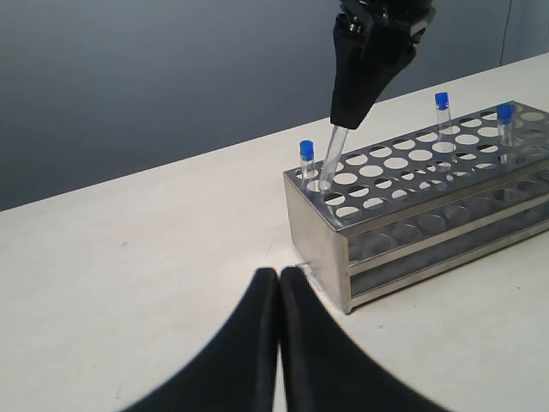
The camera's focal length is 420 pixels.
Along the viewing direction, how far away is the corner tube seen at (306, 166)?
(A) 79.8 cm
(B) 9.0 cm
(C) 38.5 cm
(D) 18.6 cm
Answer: C
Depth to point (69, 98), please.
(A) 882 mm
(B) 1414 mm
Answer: A
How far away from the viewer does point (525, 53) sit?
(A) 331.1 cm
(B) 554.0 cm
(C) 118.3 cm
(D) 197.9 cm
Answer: C
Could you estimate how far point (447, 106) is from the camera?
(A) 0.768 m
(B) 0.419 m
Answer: B
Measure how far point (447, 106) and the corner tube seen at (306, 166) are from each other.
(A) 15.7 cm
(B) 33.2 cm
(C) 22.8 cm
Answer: A
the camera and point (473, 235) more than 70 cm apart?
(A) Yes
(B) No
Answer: B
